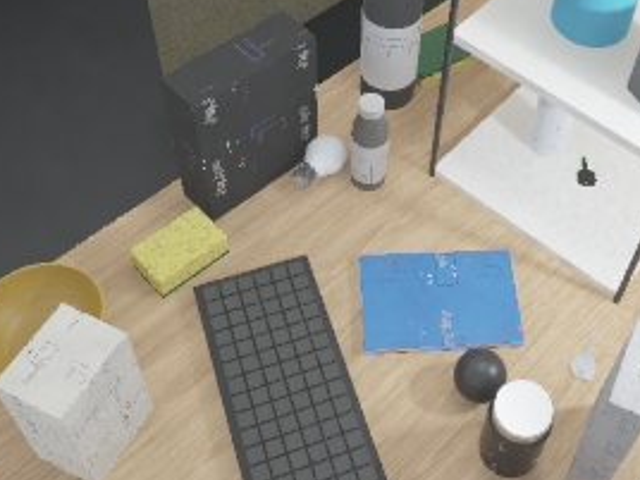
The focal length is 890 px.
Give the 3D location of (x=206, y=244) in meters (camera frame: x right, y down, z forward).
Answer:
(-0.124, 0.003, 1.036)

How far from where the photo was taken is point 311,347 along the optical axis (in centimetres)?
98.3

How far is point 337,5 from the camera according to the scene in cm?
240.3

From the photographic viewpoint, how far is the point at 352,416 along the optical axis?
3.081ft

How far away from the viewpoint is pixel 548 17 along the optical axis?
0.933 m

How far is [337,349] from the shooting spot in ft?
3.227

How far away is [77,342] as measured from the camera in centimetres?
83.4

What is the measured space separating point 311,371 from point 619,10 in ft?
1.622

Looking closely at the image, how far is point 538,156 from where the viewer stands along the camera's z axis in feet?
3.695

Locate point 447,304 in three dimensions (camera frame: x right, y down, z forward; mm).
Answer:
(145, 74, 1013)

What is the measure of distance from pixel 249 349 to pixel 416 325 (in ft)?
0.593

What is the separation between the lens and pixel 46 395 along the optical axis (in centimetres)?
80.8

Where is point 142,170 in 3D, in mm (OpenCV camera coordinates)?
(-397, -161, 2095)

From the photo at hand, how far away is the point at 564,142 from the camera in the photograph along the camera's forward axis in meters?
1.110
